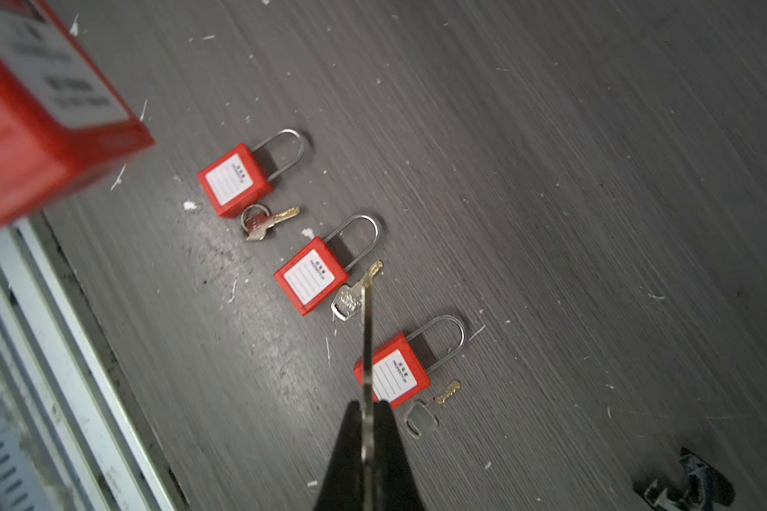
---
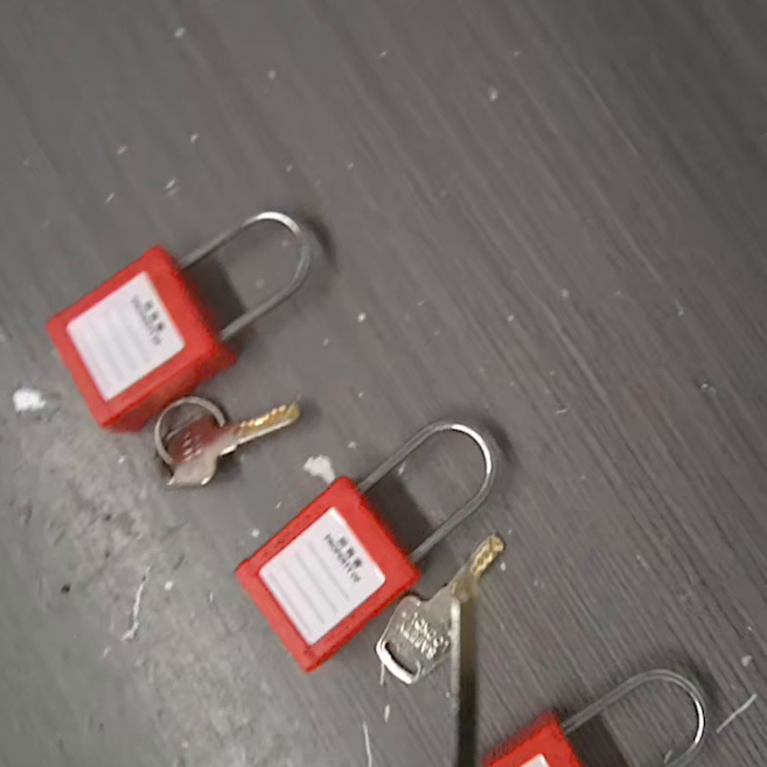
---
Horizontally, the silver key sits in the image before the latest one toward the left.
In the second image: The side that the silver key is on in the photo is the left.
